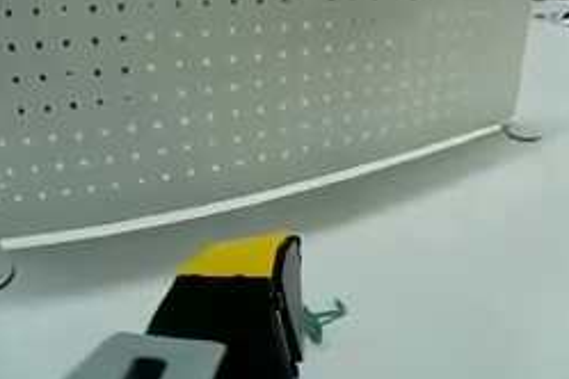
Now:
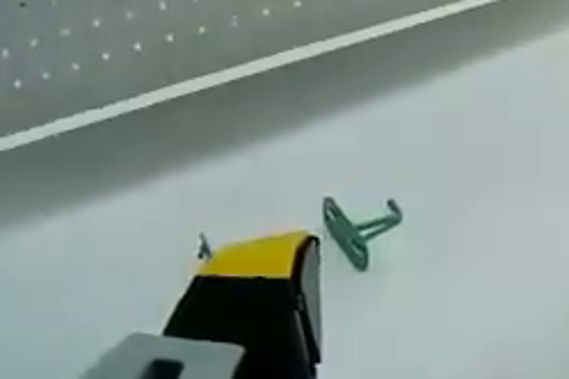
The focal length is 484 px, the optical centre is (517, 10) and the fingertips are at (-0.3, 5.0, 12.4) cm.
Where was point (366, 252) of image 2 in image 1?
[321, 333]
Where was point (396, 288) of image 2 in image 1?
[347, 361]
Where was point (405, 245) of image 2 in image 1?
[354, 336]
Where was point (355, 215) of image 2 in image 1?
[313, 307]
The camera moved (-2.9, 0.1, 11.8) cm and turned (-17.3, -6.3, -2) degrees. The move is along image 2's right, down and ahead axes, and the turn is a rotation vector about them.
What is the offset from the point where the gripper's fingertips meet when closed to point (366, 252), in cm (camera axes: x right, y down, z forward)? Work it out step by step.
Match in image 1: (321, 333)
Lens distortion: too large to triangulate
Depth by eye ≈ 21.4 cm
Right of the camera ≈ -7.6 cm
Down from the camera ≈ 12.2 cm
Offset = (right, down, depth) − fingertips = (-7.6, 12.2, 21.4) − (-0.3, 5.0, 12.4) = (-7.3, 7.2, 9.0) cm
Would the fingertips close on that exact spot? no
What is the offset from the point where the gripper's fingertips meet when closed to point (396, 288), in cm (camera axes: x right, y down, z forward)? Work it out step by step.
Match in image 1: (347, 361)
Lens distortion: too large to triangulate
Depth by eye ≈ 20.9 cm
Right of the camera ≈ -6.1 cm
Down from the camera ≈ 14.0 cm
Offset = (right, down, depth) − fingertips = (-6.1, 14.0, 20.9) − (-0.3, 5.0, 12.4) = (-5.8, 9.0, 8.5) cm
Would the fingertips close on that exact spot? no
